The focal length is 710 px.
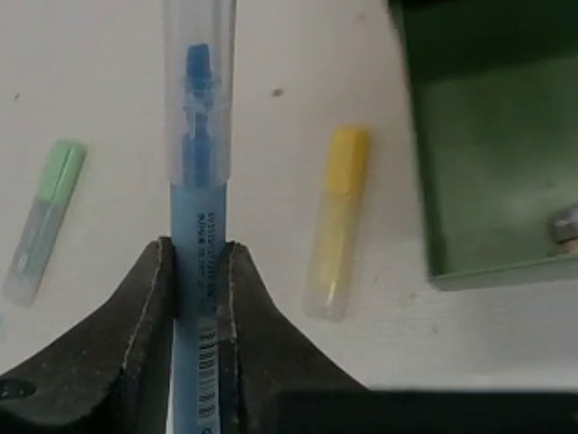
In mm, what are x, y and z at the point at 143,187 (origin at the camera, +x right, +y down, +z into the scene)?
(-100, -21, 480)

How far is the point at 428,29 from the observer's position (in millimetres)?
290

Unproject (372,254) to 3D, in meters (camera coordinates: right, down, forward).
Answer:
(0.049, 0.022, 0.431)

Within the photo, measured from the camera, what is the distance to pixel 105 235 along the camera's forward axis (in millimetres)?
479

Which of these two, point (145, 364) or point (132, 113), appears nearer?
point (145, 364)

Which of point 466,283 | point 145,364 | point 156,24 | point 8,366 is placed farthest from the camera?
point 156,24

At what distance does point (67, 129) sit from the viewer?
1.662 ft

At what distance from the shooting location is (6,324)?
484 millimetres

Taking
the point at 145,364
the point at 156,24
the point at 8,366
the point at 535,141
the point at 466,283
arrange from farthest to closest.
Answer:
the point at 156,24 > the point at 8,366 > the point at 535,141 > the point at 466,283 > the point at 145,364

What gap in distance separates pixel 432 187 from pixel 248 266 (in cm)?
16.0

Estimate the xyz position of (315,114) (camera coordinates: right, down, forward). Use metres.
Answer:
(0.016, -0.067, 0.460)

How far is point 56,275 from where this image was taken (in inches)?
18.97

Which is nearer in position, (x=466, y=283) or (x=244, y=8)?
(x=466, y=283)

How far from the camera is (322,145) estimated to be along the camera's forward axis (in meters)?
0.454

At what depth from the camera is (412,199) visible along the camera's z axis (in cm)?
43.3

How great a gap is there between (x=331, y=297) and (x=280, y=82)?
0.148 meters

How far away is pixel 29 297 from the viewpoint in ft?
1.575

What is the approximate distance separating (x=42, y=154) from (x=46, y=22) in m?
0.110

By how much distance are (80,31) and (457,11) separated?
33.2 centimetres

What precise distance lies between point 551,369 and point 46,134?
1.212 feet

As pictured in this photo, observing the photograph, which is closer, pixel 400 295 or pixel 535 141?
pixel 535 141

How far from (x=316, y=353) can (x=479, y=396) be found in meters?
0.057

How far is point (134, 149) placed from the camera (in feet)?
1.602
